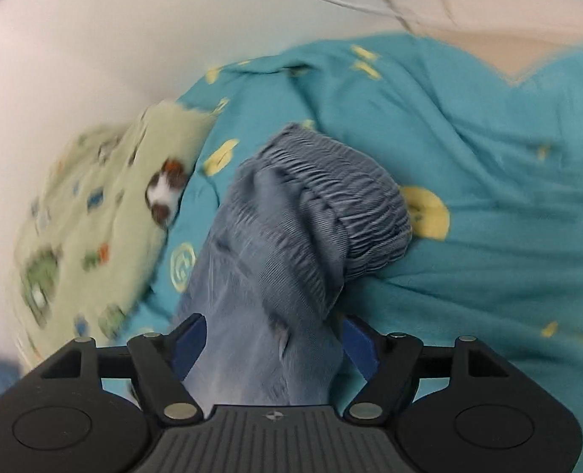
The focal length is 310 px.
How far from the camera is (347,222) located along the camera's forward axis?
160mm

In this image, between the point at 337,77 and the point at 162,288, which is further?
the point at 162,288

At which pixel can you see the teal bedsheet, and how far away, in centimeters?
(508, 221), 15.9 centimeters

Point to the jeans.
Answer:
[275,263]

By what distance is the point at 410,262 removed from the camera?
0.636 ft

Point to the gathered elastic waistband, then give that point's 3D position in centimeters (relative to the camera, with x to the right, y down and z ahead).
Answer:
[343, 204], at (2.7, -1.7, 16.2)

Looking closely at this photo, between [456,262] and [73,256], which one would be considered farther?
[73,256]

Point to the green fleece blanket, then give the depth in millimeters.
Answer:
(97,230), 549 millimeters

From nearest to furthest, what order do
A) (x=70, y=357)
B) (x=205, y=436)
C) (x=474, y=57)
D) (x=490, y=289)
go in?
(x=205, y=436)
(x=70, y=357)
(x=490, y=289)
(x=474, y=57)

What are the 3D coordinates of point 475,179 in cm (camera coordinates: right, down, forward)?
(12.0, -3.8, 17.9)

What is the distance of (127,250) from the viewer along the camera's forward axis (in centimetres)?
49.2

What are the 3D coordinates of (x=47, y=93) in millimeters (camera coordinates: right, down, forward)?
(-878, -531, 806)

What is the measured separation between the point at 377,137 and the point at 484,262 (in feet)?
0.478

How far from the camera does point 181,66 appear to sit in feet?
2.320

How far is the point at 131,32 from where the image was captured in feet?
1.876

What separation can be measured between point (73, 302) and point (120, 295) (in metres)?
0.151

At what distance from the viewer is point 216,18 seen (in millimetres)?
463

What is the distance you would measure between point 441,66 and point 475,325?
8.35 inches

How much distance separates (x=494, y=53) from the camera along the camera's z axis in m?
0.223

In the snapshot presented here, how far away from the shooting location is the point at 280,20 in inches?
16.62

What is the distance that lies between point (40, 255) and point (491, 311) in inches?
32.82
